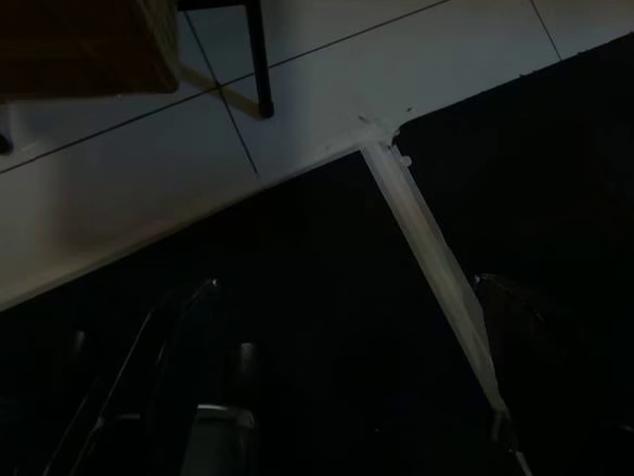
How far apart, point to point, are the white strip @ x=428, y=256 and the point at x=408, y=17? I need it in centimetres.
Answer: 44.1 centimetres
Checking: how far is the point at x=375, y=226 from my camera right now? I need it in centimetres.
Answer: 73.9 centimetres
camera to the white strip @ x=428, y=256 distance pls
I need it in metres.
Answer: 0.735 metres
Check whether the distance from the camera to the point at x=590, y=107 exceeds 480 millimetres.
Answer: yes
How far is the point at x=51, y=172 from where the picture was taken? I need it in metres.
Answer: 0.707 metres
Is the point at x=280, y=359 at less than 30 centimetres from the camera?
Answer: no
